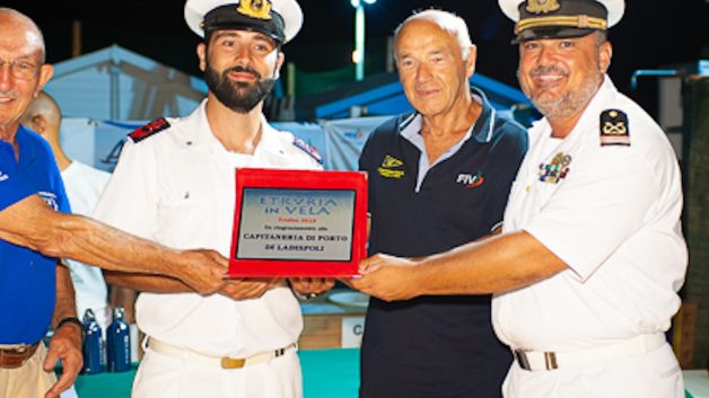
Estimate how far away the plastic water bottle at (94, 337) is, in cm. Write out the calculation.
Edge pixels: (90, 308), (94, 374)
Real size ≈ 35.8 cm
Size in pixels = √((94 - 90)² + (374 - 308)²) = 66 px
Focal length ≈ 820 px
Depth = focal length × real size / size in pixels = 820 × 35.8 / 66 = 444.8 cm
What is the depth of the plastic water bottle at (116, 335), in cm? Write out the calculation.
Edge pixels: (116, 306), (119, 372)
Real size ≈ 36.1 cm
Size in pixels = √((119 - 116)² + (372 - 306)²) = 66 px
Depth = focal length × real size / size in pixels = 820 × 36.1 / 66 = 448.5 cm
